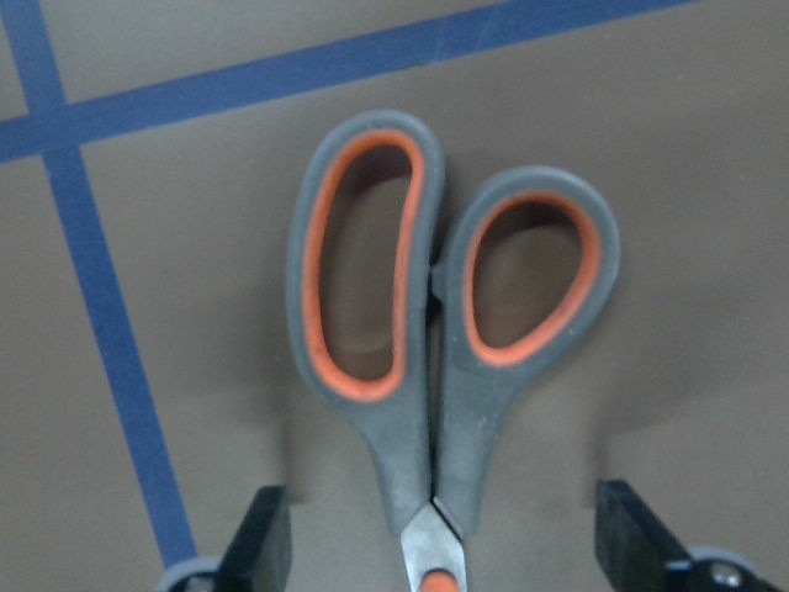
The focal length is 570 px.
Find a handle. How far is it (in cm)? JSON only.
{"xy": [387, 406], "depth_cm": 14.0}
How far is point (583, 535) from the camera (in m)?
0.154
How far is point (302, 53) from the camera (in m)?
0.140
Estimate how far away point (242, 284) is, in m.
0.147
